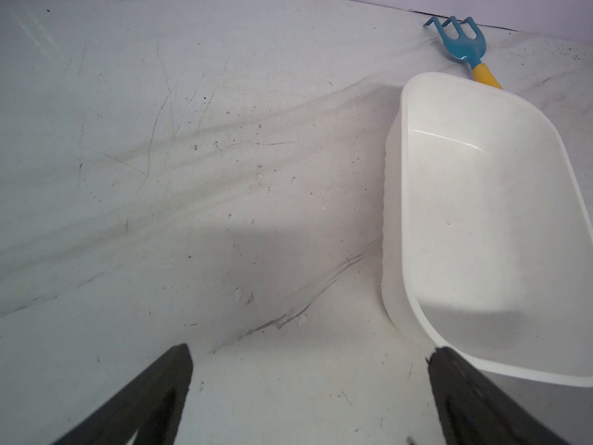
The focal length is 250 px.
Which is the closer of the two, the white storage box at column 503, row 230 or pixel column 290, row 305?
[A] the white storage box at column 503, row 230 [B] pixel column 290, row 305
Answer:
B
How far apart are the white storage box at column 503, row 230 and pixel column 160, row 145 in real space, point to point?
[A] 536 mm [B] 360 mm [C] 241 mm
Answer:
B
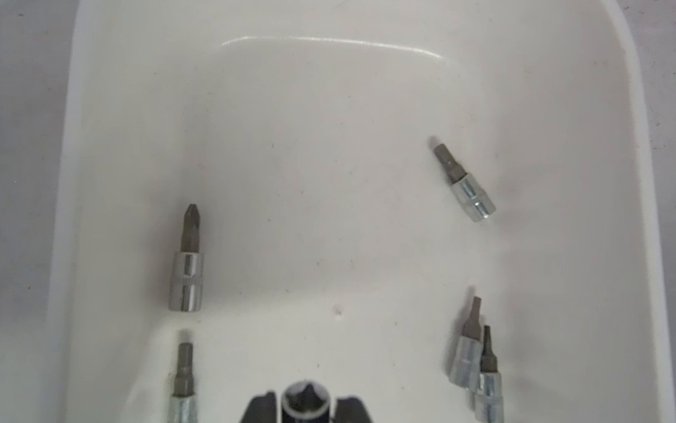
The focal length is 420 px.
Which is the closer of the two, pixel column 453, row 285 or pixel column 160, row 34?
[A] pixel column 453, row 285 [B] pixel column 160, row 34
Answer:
B
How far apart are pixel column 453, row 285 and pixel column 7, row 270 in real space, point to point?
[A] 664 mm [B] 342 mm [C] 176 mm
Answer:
C
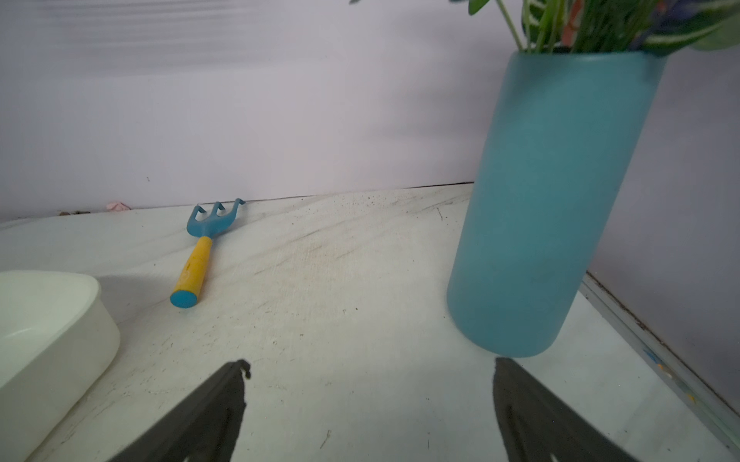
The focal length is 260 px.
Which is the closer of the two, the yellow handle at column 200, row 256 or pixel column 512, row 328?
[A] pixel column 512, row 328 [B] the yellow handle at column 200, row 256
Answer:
A
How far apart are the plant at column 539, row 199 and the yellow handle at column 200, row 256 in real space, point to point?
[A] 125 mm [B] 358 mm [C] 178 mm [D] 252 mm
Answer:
B
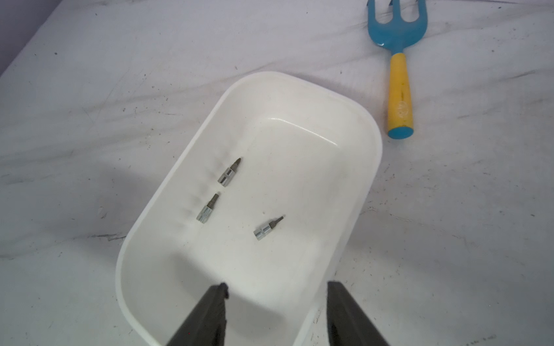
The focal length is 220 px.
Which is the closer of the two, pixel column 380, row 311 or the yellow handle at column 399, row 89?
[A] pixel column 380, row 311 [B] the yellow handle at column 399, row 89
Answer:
A
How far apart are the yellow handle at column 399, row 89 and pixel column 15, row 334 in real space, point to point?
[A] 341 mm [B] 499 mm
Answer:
B
